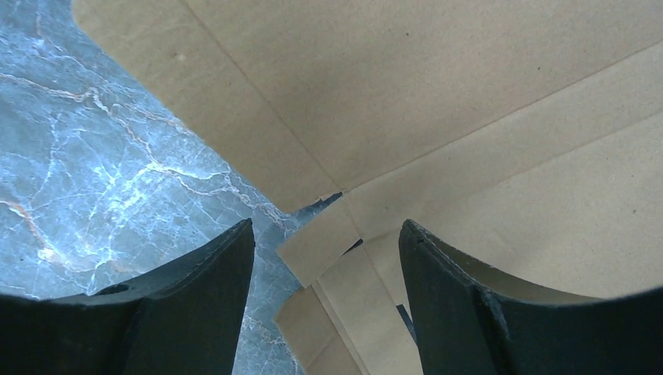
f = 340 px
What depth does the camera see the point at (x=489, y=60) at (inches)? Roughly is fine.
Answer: approx. 5 inches
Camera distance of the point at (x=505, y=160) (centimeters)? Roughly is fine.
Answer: approx. 15 centimeters
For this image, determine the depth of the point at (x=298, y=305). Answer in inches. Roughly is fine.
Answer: approx. 7 inches
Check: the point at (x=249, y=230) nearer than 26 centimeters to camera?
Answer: yes
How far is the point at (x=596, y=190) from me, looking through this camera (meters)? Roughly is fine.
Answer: approx. 0.15 meters
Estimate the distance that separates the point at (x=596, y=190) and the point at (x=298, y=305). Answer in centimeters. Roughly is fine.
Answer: approx. 15 centimeters
